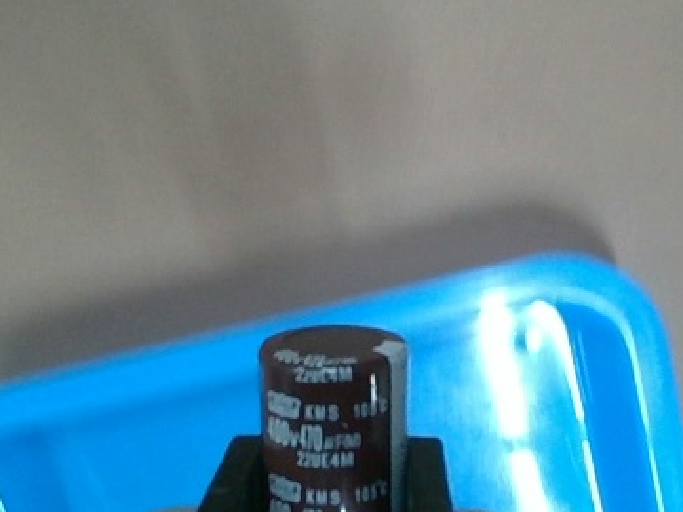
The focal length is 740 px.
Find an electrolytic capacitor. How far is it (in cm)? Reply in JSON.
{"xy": [328, 463], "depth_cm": 13.5}
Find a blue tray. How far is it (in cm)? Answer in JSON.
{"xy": [632, 410], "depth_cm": 23.6}
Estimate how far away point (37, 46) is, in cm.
23.5
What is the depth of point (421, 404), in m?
0.262
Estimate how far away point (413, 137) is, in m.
0.244
